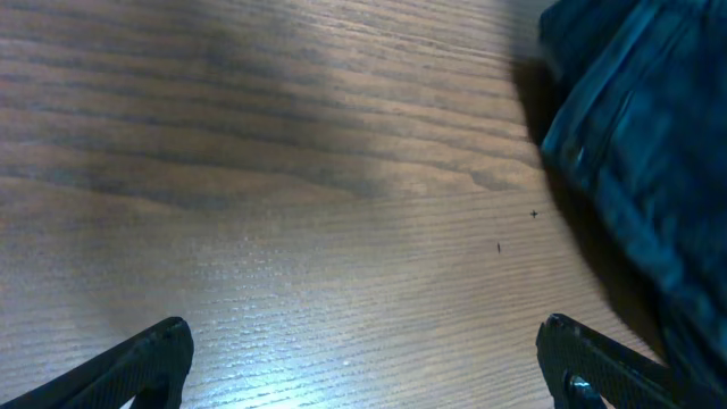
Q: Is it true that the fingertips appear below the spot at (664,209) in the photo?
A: yes
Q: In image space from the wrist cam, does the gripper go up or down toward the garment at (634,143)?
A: up
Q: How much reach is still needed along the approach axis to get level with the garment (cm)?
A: 12.7
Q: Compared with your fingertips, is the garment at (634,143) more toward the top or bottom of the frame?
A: top
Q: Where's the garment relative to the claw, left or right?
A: right
